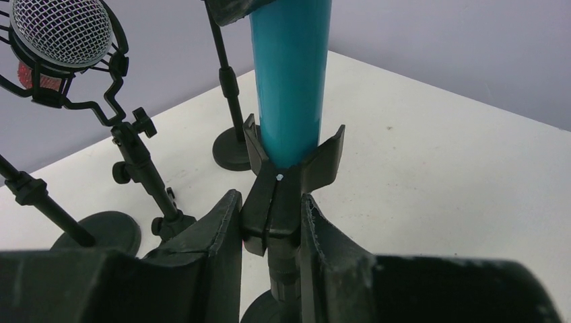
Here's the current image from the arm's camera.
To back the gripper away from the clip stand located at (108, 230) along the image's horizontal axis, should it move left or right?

Right

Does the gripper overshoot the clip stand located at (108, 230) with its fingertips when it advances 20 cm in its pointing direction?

Yes

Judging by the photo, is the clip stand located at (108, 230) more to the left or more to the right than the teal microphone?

Left

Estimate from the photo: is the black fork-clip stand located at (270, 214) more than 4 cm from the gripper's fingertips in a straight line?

No

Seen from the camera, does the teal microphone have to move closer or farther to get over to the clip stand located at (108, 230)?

Farther

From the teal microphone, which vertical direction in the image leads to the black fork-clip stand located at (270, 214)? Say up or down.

Down

